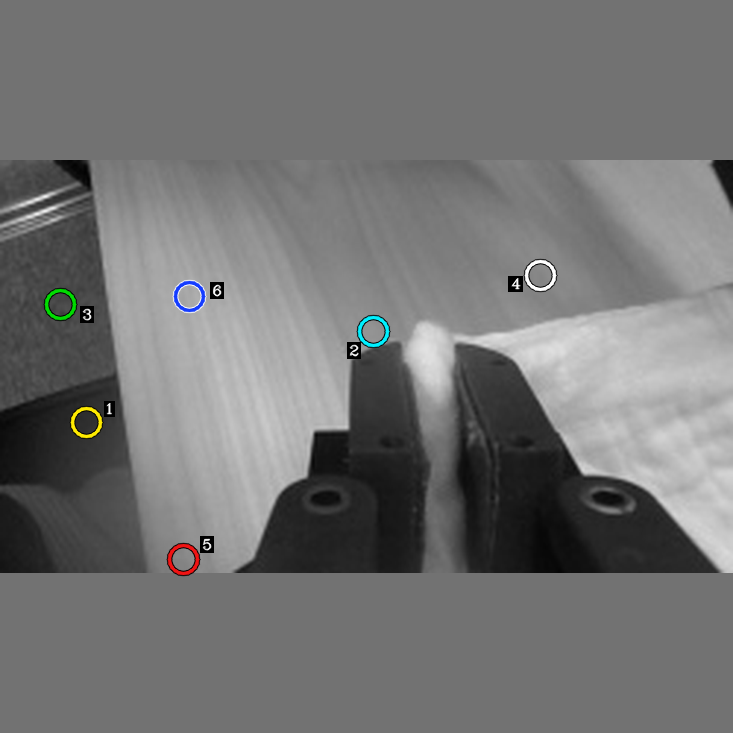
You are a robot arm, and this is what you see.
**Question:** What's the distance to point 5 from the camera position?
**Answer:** 6.0 inches

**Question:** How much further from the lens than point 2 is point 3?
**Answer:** 35.9 inches

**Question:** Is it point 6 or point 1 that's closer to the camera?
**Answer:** Point 6

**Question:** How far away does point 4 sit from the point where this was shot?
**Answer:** 7.2 inches

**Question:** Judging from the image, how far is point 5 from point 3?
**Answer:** 42.0 inches

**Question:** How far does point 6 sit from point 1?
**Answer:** 7.8 inches

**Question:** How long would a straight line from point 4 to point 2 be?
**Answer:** 2.0 inches

